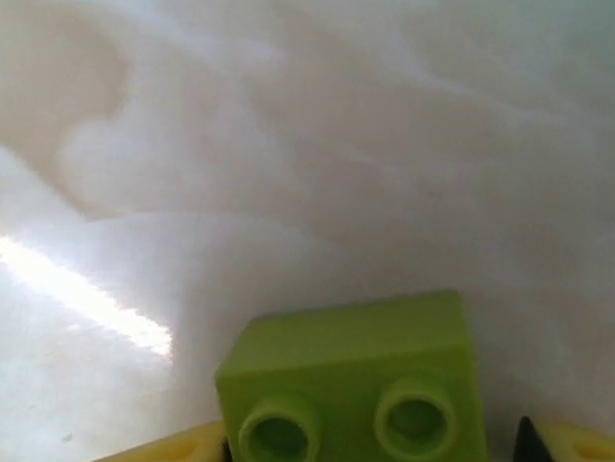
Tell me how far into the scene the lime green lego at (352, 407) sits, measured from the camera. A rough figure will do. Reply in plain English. Looking through the camera, the lime green lego at (352, 407) is about 74 mm away.
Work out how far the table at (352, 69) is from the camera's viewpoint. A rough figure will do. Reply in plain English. From where the picture was taken, the table at (352, 69) is about 84 mm away.
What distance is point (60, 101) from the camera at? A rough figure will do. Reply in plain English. Along the camera's viewing axis, point (60, 101) is 92 mm out.
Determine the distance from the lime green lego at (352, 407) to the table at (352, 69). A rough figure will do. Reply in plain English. Measured in 3D, the distance from the lime green lego at (352, 407) to the table at (352, 69) is 44 mm.
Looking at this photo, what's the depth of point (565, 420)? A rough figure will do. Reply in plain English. In camera coordinates, point (565, 420) has a depth of 91 mm.
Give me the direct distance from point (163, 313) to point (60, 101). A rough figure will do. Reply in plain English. distance from point (163, 313) to point (60, 101) is roughly 34 mm
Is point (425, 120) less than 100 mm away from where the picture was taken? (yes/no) Yes
